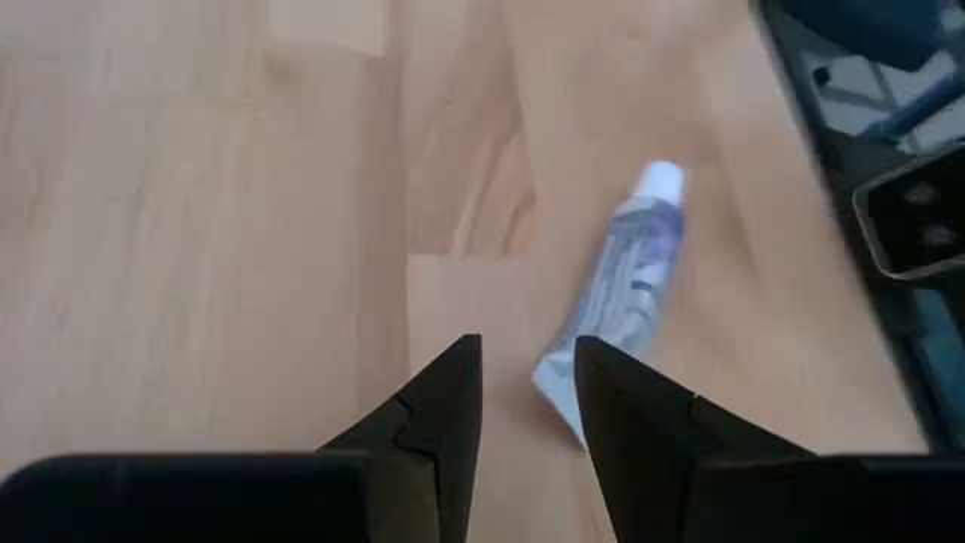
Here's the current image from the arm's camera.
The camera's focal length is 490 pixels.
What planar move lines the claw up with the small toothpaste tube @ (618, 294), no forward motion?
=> right 2.9 centimeters, up 0.0 centimeters
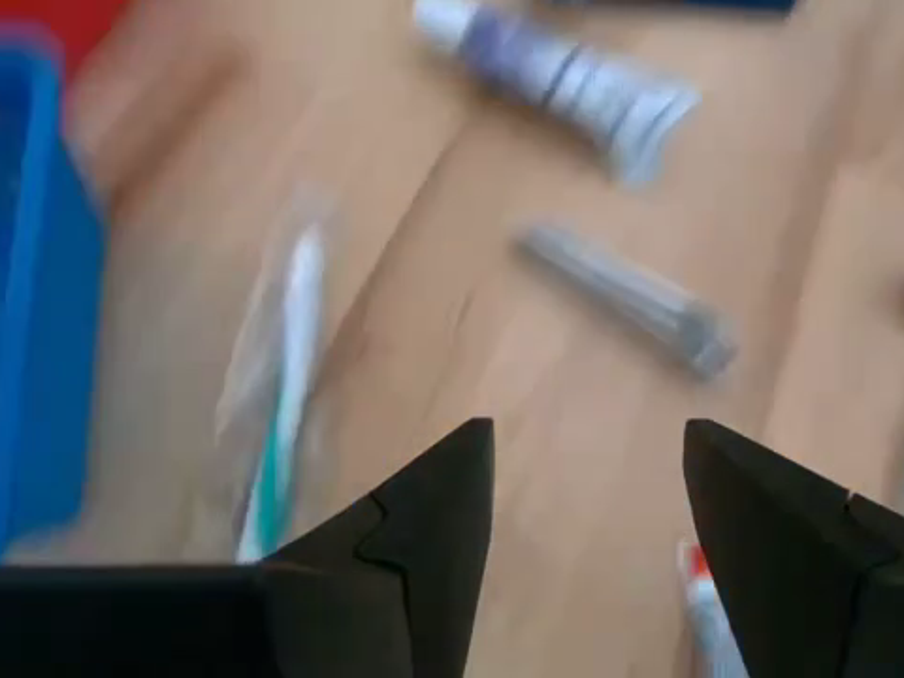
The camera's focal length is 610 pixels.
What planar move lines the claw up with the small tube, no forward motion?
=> left 0.3 centimeters, up 7.0 centimeters
